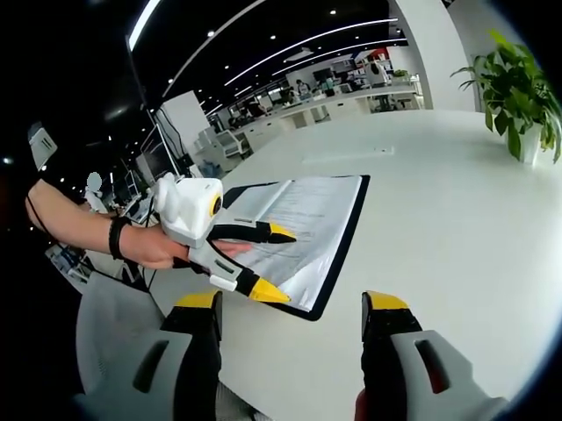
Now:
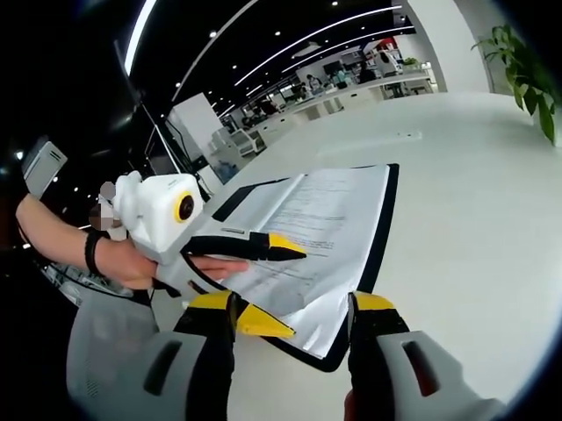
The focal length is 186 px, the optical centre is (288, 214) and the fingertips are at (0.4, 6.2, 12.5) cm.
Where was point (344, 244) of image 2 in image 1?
[323, 234]
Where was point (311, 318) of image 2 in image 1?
[300, 283]
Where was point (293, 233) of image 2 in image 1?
[284, 225]
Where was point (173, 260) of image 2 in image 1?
[202, 244]
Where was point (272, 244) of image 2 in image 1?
[273, 231]
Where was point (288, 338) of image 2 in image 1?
[285, 302]
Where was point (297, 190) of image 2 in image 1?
[286, 193]
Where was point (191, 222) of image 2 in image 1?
[216, 215]
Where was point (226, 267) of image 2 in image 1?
[235, 248]
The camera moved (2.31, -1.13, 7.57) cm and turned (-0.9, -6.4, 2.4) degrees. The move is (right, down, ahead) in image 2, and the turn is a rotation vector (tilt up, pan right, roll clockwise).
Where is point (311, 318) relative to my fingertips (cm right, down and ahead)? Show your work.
Match in image 1: (300, 283)
Lens distortion: too large to triangulate
Depth by eye ≈ 14.7 cm
Right of the camera ≈ 2.1 cm
Down from the camera ≈ 9.4 cm
From the fingertips = (right, down, depth) − fingertips = (2.1, 9.4, 14.7) − (0.4, 6.2, 12.5) = (1.7, 3.2, 2.2) cm
Would closing now pinch that exact spot? no
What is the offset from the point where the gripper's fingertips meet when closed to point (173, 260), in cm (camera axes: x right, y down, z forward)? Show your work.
Match in image 1: (202, 244)
Lens distortion: too large to triangulate
Depth by eye ≈ 14.2 cm
Right of the camera ≈ -10.5 cm
Down from the camera ≈ 4.2 cm
From the fingertips = (right, down, depth) − fingertips = (-10.5, 4.2, 14.2) − (0.4, 6.2, 12.5) = (-10.9, -2.0, 1.7) cm
Would closing now pinch that exact spot? no
